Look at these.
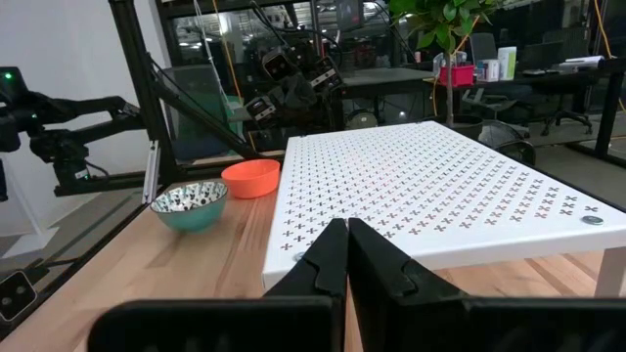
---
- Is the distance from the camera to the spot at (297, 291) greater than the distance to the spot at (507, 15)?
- no
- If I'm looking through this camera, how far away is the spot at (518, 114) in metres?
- 3.18 metres
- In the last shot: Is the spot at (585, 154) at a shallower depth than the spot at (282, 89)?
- no
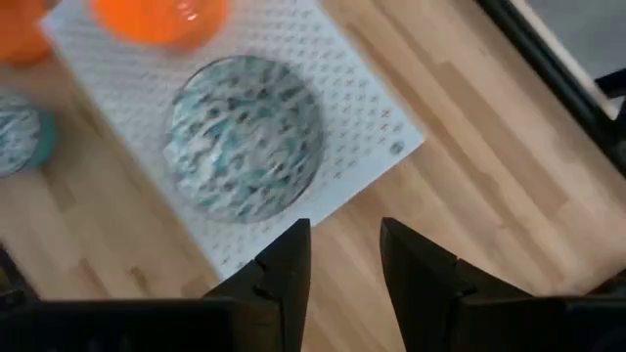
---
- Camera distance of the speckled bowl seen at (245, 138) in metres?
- 0.28 metres
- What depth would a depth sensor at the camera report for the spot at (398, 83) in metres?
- 0.40 metres
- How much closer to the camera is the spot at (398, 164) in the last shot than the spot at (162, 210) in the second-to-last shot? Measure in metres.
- 0.12 metres
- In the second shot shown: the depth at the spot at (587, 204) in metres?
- 0.38 metres
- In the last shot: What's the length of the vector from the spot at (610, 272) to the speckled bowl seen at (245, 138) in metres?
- 0.45 metres
